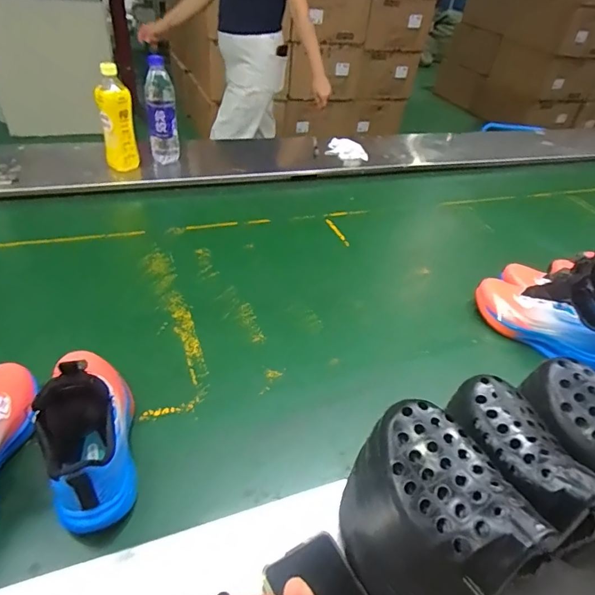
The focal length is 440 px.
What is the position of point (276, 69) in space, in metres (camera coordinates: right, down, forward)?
(-0.084, -0.934, 1.869)

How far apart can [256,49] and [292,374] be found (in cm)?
160.5

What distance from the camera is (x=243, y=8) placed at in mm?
1788

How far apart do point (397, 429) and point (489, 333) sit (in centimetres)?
50.0

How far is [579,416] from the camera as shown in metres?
0.42

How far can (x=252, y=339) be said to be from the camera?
0.69m

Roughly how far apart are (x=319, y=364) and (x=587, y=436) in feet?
1.16

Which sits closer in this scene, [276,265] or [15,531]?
[15,531]

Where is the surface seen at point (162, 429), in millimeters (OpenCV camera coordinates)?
(-170, 166, 555)

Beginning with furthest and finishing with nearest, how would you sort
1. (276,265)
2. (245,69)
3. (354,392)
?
1. (245,69)
2. (276,265)
3. (354,392)

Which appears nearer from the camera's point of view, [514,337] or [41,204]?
[514,337]

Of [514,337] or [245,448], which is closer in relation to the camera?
[245,448]

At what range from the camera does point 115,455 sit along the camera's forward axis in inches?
17.37

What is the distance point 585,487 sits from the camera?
30.3cm

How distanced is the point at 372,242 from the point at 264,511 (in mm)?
690

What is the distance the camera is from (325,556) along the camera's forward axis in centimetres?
39.9

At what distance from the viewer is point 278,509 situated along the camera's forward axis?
1.526 ft

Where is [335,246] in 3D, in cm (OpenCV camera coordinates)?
(8.4, -11.1, 97.2)

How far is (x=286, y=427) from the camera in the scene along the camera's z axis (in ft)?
1.92

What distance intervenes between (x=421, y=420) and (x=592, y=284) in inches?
23.06

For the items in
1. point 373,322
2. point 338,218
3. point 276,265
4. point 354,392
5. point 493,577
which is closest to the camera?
point 493,577

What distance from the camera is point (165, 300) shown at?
29.51 inches

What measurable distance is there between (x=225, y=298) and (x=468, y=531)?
0.55 metres
